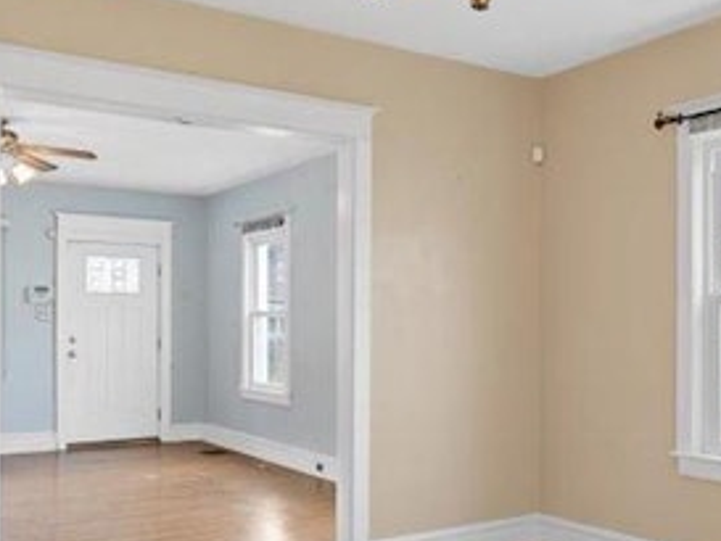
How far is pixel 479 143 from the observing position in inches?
195

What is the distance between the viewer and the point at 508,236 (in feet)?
16.5

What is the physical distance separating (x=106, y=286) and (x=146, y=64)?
18.8 ft

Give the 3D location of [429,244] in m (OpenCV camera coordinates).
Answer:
(0.39, -0.14, 4.77)

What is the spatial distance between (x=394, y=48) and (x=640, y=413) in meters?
2.31

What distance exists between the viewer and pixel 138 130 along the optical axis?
6.59 metres

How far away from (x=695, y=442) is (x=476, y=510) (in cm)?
133

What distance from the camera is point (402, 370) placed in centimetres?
467

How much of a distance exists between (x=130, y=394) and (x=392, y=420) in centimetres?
547

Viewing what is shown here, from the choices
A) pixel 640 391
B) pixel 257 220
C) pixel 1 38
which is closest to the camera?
pixel 1 38

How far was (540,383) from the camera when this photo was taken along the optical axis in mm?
5071

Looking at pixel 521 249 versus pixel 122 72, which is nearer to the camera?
pixel 122 72

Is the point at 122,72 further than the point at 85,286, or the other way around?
the point at 85,286

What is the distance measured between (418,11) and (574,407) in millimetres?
2301

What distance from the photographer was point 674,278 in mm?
4230

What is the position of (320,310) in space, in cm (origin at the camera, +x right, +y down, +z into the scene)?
(-30, 34, 737)

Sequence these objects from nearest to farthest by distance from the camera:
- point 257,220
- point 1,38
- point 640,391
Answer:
point 1,38 → point 640,391 → point 257,220

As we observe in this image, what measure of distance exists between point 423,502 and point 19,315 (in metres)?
5.68

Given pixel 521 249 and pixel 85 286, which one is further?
pixel 85 286

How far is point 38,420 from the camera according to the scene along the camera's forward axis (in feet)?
29.5

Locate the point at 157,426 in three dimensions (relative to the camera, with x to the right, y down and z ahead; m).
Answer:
(-2.12, 1.67, 9.54)

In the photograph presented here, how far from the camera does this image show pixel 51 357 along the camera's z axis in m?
9.10

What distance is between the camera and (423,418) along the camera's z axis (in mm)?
4703
